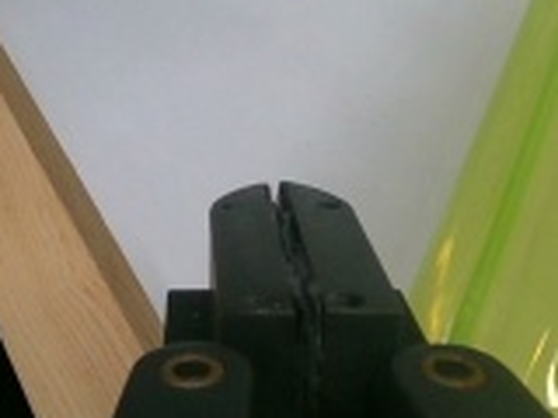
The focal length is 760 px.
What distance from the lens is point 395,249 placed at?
0.544ft

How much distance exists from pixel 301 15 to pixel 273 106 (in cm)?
3.0

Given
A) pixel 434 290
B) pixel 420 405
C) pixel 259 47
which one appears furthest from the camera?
pixel 259 47

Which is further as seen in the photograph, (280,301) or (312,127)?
(312,127)

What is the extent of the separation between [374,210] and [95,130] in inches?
2.78

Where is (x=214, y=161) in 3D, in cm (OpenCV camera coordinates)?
(-1.6, -1.1, 17.9)

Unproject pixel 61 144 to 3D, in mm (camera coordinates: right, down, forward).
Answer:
(-54, -16, 183)

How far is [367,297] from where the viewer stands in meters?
0.08

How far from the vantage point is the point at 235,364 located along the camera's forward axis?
7.2cm

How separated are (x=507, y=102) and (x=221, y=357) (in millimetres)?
131

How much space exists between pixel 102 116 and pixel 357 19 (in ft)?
0.23

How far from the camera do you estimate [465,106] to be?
0.18 m

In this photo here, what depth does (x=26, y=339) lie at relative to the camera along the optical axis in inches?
6.69

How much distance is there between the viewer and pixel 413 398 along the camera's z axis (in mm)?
67

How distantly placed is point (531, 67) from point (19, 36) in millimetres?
133

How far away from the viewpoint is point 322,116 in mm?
184

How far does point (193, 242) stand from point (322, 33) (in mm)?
67

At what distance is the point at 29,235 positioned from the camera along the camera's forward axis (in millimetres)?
180

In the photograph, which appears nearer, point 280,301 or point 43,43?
point 280,301

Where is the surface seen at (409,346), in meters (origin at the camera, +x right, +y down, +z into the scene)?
(0.013, 0.014, 0.077)

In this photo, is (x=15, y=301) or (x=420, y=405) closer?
(x=420, y=405)

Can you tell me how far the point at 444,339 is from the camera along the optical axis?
0.511 feet

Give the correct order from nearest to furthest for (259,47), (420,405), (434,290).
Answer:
(420,405) < (434,290) < (259,47)
